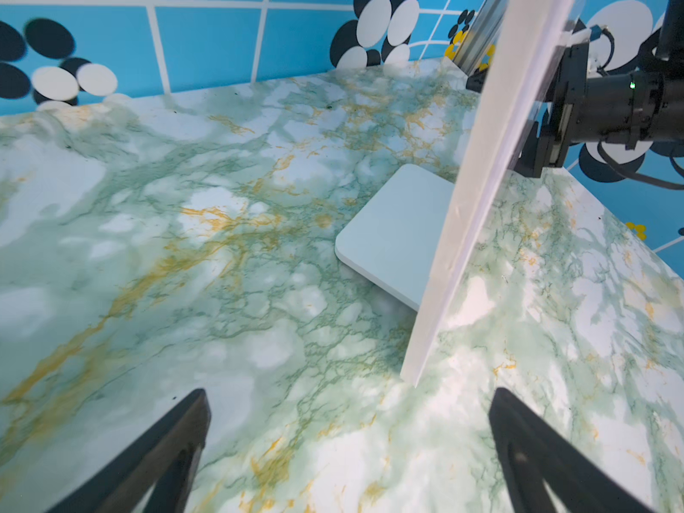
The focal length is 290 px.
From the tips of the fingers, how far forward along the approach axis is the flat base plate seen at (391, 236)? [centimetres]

Roughly 16.5 centimetres.

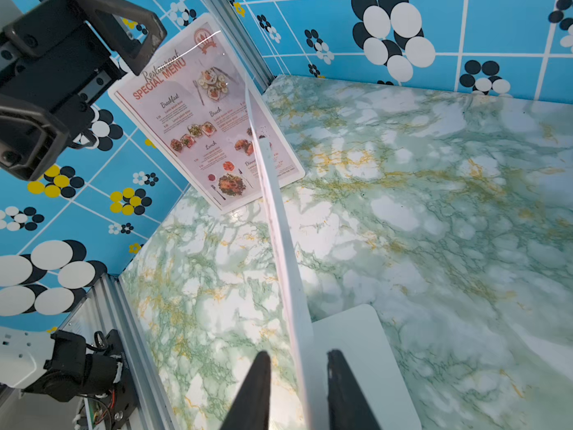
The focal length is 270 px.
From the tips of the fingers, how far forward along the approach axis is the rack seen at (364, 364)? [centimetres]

Roughly 17.0 centimetres.

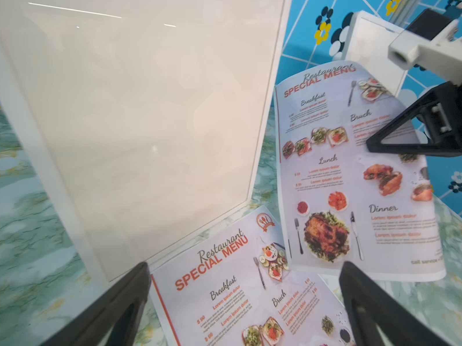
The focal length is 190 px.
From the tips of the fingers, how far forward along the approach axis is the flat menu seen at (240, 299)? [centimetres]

Roughly 8.6 centimetres.

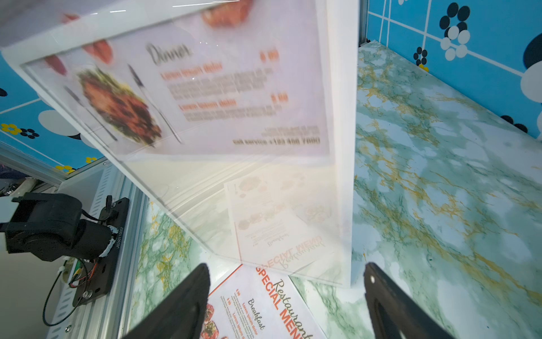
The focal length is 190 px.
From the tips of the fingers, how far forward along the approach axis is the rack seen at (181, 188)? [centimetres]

Roughly 9.2 centimetres.

